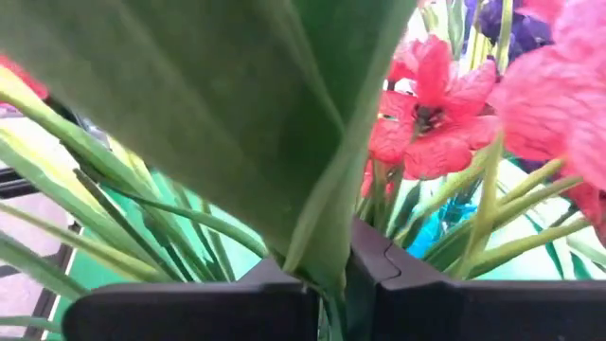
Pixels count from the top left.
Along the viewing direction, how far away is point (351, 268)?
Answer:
I'd estimate 3.0 in.
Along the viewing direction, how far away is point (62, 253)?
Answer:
I'd estimate 16.9 in.
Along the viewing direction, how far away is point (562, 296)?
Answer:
I'd estimate 1.3 in.
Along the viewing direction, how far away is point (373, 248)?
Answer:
I'd estimate 2.8 in.
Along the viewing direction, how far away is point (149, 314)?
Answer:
I'd estimate 1.3 in.
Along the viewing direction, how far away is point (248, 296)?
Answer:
I'd estimate 1.4 in.
